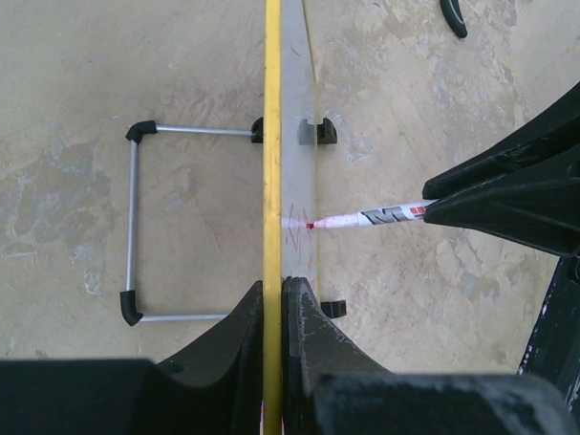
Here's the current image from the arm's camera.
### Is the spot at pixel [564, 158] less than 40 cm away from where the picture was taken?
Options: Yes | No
Yes

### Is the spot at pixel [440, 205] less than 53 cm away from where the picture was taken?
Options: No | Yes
Yes

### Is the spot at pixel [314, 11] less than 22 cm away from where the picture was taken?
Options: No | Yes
No

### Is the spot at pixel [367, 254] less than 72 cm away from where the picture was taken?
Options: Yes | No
Yes

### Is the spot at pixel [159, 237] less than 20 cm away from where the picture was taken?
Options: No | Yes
No

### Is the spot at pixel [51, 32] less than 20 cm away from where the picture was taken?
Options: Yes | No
No

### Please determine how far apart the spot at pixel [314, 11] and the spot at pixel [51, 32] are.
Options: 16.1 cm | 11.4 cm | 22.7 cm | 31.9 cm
22.7 cm

